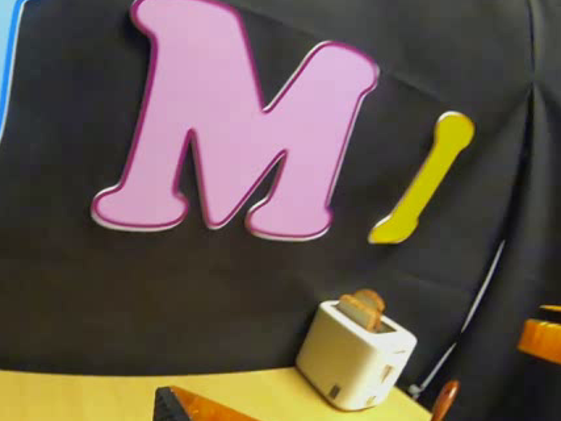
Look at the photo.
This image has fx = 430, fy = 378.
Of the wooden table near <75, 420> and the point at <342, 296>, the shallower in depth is the wooden table near <75, 420>.
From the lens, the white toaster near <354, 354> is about 0.67m away.
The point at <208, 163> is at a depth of 0.49m.
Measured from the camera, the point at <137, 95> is 0.41m away.
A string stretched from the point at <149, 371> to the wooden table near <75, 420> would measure 0.16m.
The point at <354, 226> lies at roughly 0.67m from the camera.
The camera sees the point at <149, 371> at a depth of 0.63m.
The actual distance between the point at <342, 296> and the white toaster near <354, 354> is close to 0.12m.
